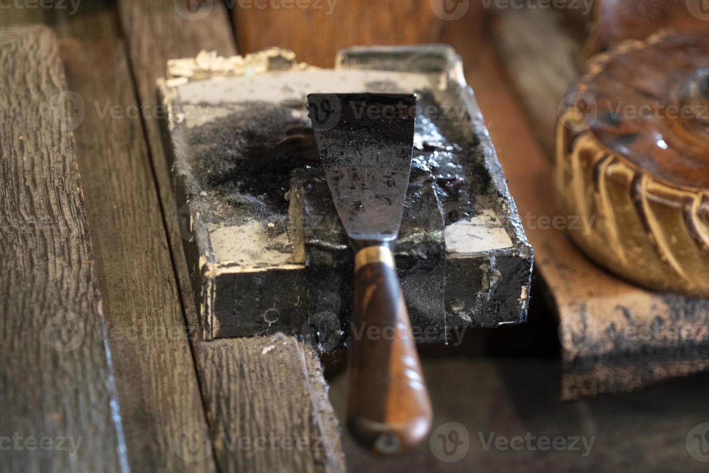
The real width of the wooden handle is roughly 30 millimetres.
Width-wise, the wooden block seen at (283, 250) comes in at 164 millimetres.
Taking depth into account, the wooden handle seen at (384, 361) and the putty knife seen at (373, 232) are 78 millimetres apart.
